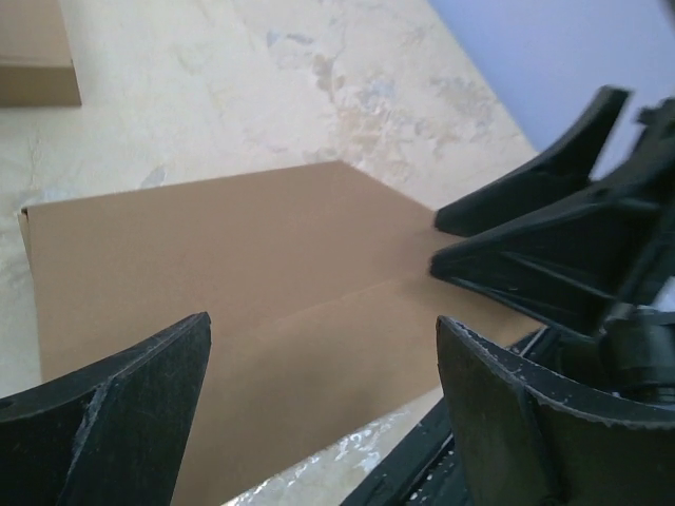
[request] Are my fingertips within 4 cm of the paper box @ (354,324)? Yes or no?
[reply] no
